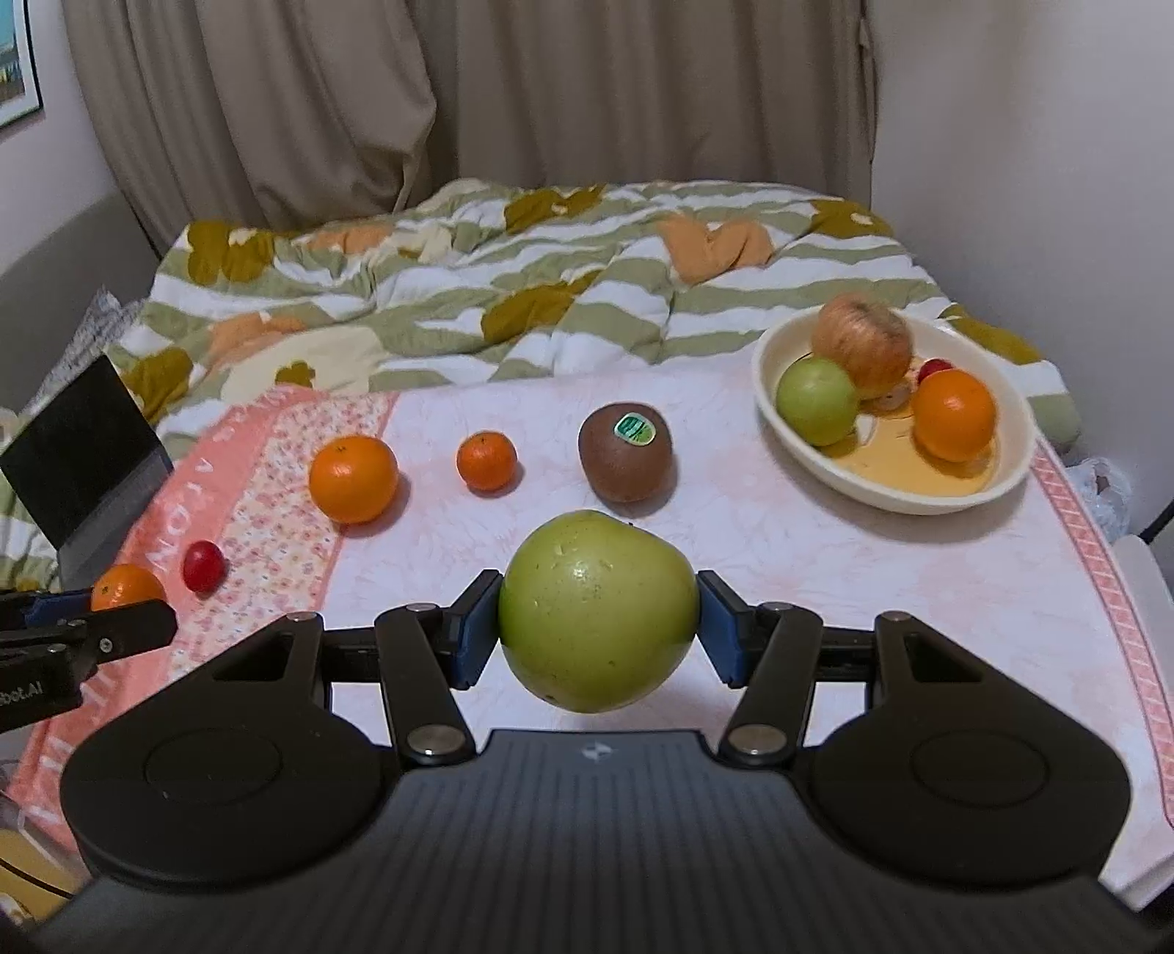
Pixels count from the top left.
> Comparing closeness to the camera, which of these claims is a mistake: the kiwi at (x=625, y=442) is nearer or the green apple at (x=596, y=604) is nearer?
The kiwi is nearer.
> If the bowl at (x=780, y=346) gets towed away from the middle of the image, which side goes last, right or left?
Left.
